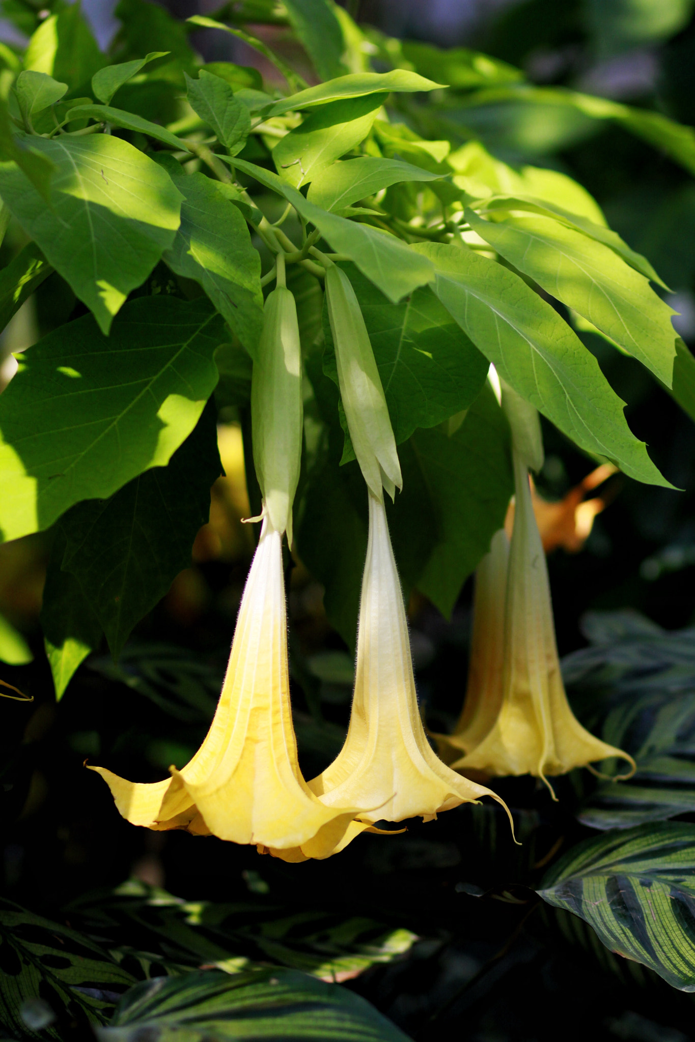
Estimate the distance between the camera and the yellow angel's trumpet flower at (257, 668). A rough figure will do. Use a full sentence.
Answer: The estimated depth of the yellow angel's trumpet flower at (257, 668) from the camera is 21 inches.
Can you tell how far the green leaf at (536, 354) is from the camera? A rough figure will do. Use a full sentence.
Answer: From the viewpoint of this photo, the green leaf at (536, 354) is 20 inches away.
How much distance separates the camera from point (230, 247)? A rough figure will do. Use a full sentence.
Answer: The camera is separated from point (230, 247) by 20 inches.
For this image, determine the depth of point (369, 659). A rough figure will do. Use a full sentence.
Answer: Point (369, 659) lies at roughly 22 inches from the camera.
